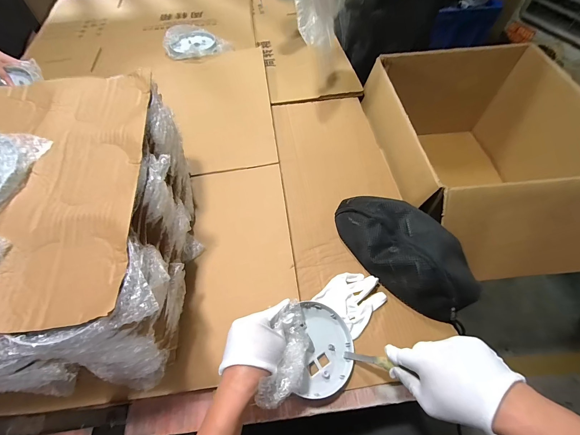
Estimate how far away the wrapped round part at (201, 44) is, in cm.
83.3
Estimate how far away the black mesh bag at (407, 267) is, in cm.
49.3
